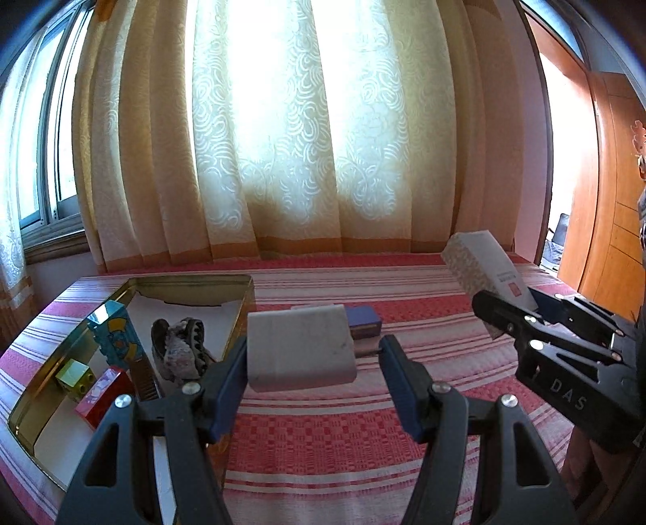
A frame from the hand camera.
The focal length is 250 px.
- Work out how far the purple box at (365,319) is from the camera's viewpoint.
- ~26.1cm
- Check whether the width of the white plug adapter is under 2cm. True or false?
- False
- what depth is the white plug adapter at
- ~10.2cm
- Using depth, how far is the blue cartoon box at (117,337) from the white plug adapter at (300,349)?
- ~20.2cm
